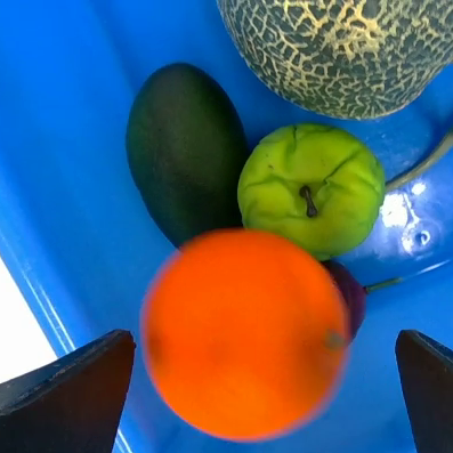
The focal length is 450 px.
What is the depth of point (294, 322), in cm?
14.7
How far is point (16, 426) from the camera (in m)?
0.081
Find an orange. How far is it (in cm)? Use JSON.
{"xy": [245, 318], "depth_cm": 14.5}
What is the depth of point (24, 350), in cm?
29.7
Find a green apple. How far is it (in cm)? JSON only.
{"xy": [312, 181], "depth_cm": 19.5}
